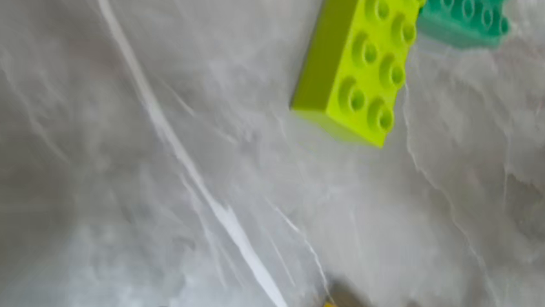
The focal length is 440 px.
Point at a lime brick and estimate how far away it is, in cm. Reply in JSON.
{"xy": [352, 77], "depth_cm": 15.0}
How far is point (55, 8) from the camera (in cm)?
11.1
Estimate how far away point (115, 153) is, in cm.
12.1
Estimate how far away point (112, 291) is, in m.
0.120
